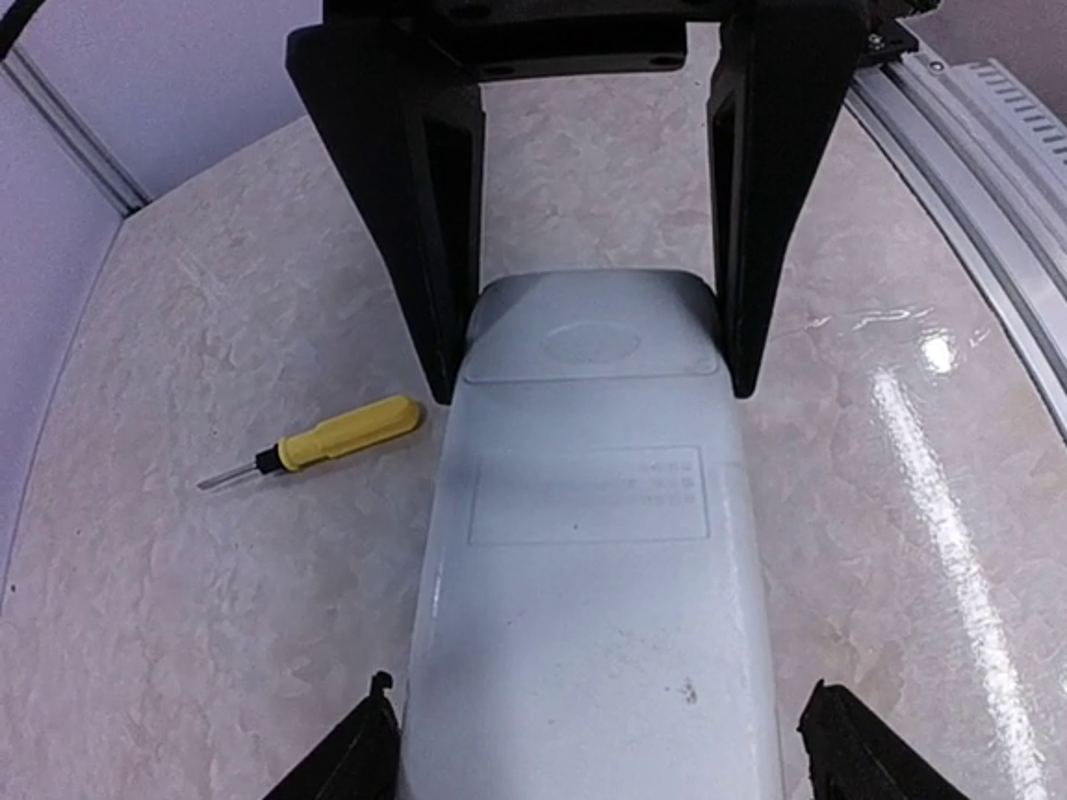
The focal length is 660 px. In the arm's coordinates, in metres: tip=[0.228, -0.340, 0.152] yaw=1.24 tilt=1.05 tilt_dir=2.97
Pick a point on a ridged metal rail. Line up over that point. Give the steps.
Ridged metal rail: pixel (1041, 234)
Spot straight below the gripper: (604, 726)
Error right in the picture ≈ 0.202 m
Error up in the picture ≈ 0.211 m
Picture right, in the arm's axes = (cos(yaw), sin(yaw)) = (cos(1.24), sin(1.24)) = (0.325, 0.946)
Picture up, in the arm's axes = (-sin(yaw), cos(yaw)) = (-0.946, 0.325)
Move = error right × picture right + error up × picture up = 0.202 × (0.325, 0.946) + 0.211 × (-0.946, 0.325) = (-0.134, 0.260) m
Target = tip + move = (0.228, -0.340) + (-0.134, 0.260) = (0.094, -0.080) m
Length of the move = √((-0.134)² + 0.260²) = 0.292 m
Lined up before the move (within 0.02 m)? 0.292 ≥ 0.02, so no
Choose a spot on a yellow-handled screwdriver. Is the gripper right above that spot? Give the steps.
Yellow-handled screwdriver: pixel (318, 442)
Spot straight below the gripper: (604, 726)
Error right in the picture ≈ -0.184 m
Error up in the picture ≈ 0.149 m
Picture right, in the arm's axes = (cos(yaw), sin(yaw)) = (cos(1.24), sin(1.24)) = (0.325, 0.946)
Picture up, in the arm's axes = (-sin(yaw), cos(yaw)) = (-0.946, 0.325)
Move = error right × picture right + error up × picture up = -0.184 × (0.325, 0.946) + 0.149 × (-0.946, 0.325) = (-0.201, -0.126) m
Target = tip + move = (0.228, -0.340) + (-0.201, -0.126) = (0.027, -0.466) m
Length of the move = √((-0.201)² + (-0.126)²) = 0.237 m
Lined up (within 0.02 m)? 0.237 ≥ 0.02, so no
